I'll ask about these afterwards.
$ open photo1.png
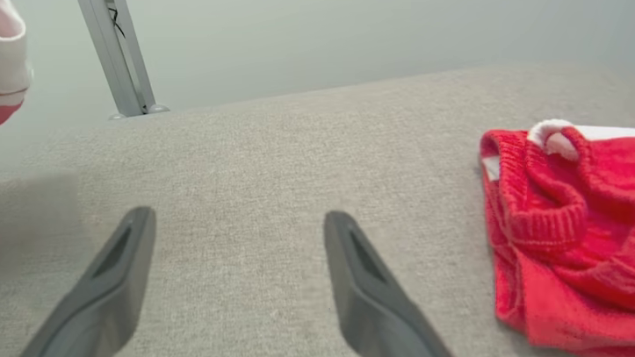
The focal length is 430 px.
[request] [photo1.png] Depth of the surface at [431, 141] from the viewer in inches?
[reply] About 12.1 in
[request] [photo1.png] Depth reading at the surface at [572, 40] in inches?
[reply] About 28.3 in
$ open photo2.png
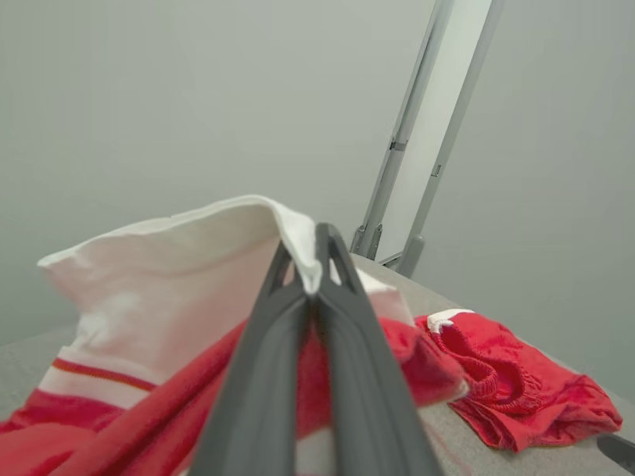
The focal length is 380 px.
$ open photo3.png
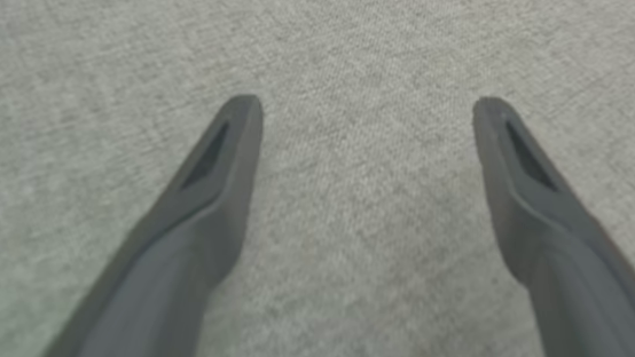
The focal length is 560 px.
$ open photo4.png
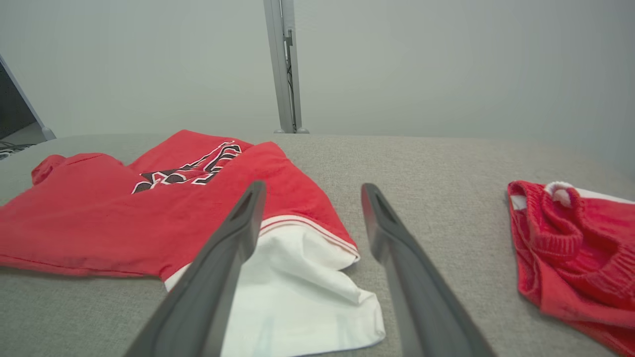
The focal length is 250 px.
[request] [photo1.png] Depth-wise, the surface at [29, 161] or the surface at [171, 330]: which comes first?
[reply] The surface at [171, 330]
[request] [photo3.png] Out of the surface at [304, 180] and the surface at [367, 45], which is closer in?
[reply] The surface at [304, 180]
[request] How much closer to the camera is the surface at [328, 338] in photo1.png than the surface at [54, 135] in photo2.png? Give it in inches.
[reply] 11.3 in
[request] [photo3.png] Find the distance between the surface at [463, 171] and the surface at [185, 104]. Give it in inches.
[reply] About 2.4 in
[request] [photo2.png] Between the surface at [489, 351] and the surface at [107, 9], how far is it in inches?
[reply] About 23.0 in
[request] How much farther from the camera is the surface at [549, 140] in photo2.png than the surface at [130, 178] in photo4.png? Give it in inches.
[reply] 22.6 in
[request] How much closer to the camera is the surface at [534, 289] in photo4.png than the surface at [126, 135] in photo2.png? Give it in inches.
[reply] 15.1 in
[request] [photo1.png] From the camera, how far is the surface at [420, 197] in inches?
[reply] About 10.1 in
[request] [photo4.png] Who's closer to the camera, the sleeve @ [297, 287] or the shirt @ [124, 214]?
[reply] The sleeve
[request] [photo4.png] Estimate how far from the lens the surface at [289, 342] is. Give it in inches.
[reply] About 5.8 in
